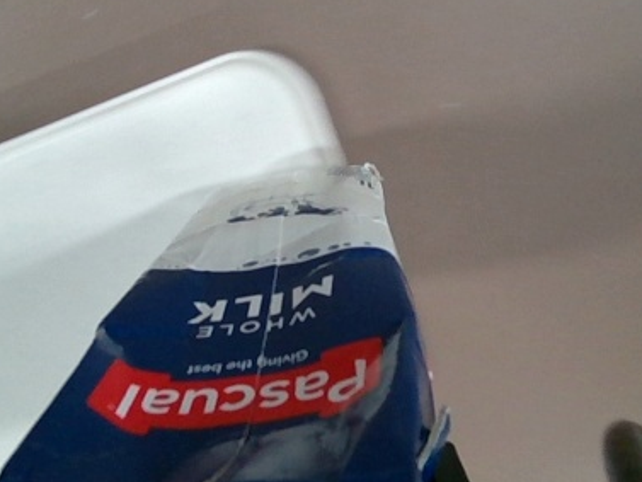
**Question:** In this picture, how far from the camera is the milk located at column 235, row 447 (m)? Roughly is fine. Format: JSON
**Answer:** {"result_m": 0.10}

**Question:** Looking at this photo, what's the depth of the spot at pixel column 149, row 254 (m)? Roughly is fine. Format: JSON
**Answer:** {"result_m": 0.33}

